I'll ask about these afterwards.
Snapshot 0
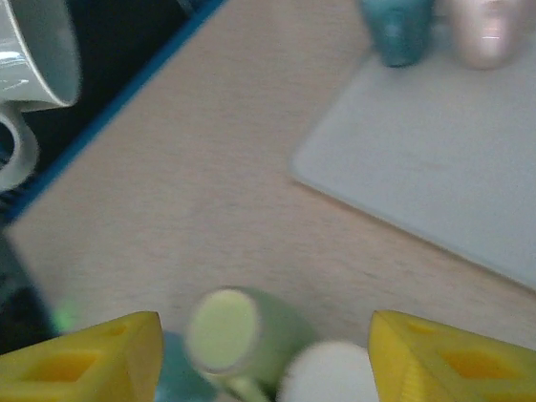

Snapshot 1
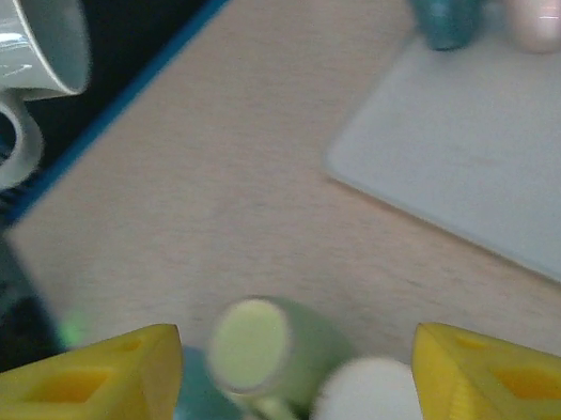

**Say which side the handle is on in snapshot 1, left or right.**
Left

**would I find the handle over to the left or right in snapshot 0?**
Left

